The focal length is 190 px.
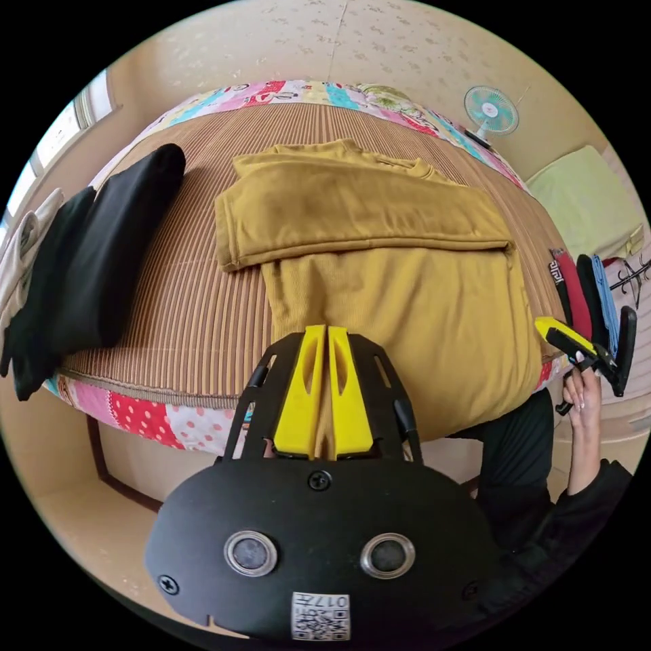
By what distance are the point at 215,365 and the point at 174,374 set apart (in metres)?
0.047

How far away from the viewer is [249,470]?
0.152 ft

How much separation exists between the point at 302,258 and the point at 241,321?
85mm

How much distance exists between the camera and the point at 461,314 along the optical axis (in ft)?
0.669

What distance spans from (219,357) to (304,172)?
22.5 centimetres

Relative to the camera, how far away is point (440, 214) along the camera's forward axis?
0.785 ft

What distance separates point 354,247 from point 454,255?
158mm

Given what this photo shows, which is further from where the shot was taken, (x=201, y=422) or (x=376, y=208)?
(x=376, y=208)

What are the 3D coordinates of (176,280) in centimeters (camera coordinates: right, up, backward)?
(-17.0, 5.7, -16.9)

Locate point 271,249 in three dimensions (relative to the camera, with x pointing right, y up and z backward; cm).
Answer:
(-5.7, 8.0, -17.4)

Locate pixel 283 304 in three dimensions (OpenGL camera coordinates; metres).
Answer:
(-0.042, 0.025, -0.169)

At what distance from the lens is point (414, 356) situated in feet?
0.590

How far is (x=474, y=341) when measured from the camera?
198mm

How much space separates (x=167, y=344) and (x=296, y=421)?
0.566 feet

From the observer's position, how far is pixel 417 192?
235 millimetres

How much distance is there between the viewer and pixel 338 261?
0.190m

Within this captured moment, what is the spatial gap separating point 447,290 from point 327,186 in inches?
7.61

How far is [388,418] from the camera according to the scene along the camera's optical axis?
70 mm

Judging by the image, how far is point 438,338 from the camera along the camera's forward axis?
0.621 feet

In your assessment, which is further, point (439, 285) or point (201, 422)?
point (439, 285)
